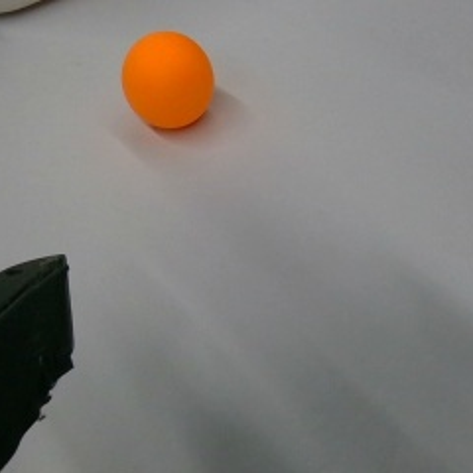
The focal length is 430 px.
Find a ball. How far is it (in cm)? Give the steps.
Location: (168, 81)
Opposite edges: (168, 32), (168, 129)
Apparent size = 129 - 32 = 97 px
Physical size ≈ 3.9 cm
Depth = focal length × physical size / apparent size = 430 × 3.9 / 97 = 17.3 cm
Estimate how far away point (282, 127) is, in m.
0.20
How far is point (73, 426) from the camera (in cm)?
12.6
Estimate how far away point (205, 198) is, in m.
0.17
